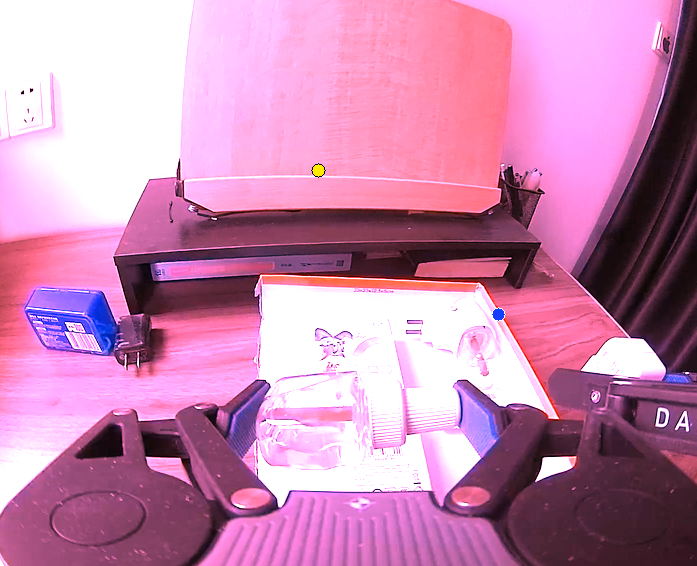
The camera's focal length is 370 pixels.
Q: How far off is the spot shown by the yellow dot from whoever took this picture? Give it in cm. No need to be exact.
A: roughly 39 cm
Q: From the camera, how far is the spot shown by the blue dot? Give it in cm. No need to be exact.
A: roughly 34 cm
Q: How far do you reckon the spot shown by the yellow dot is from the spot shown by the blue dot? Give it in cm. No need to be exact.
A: roughly 24 cm
